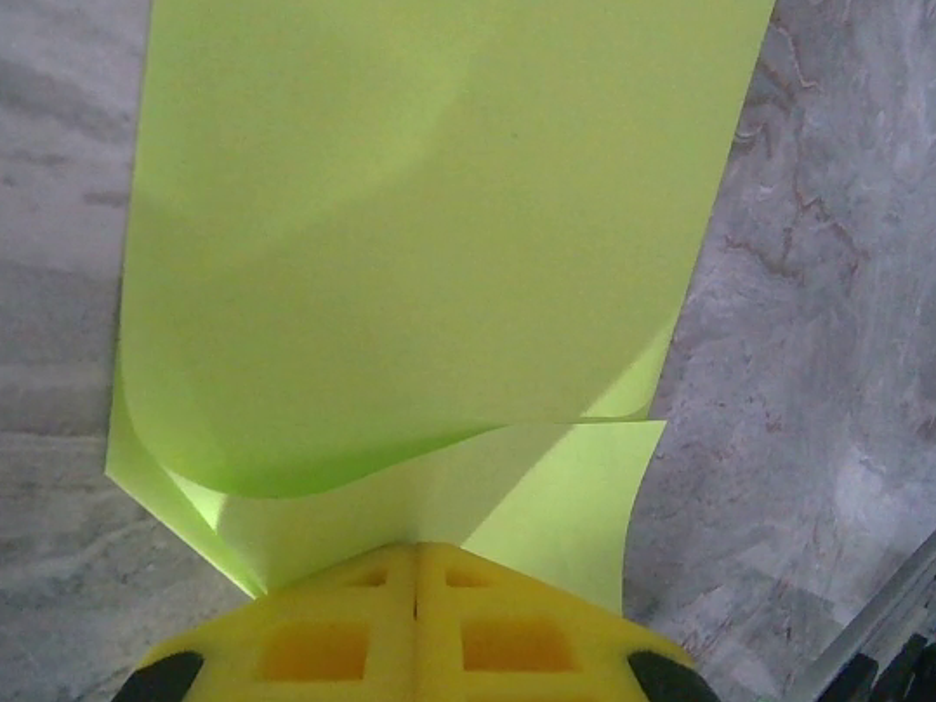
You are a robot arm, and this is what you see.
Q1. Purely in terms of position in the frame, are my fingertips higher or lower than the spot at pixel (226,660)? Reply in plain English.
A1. In the frame, the fingertips appear higher than the spot at pixel (226,660).

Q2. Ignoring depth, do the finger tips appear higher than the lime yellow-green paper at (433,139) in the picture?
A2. No.

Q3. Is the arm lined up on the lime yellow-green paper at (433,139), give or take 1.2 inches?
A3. No

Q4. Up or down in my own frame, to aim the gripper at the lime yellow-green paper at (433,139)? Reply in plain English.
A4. For pointing at the lime yellow-green paper at (433,139), the required vertical shift in the tool frame is up.

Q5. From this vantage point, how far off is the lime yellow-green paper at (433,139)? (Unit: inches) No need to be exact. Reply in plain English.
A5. The lime yellow-green paper at (433,139) is at a depth of 3 inches.

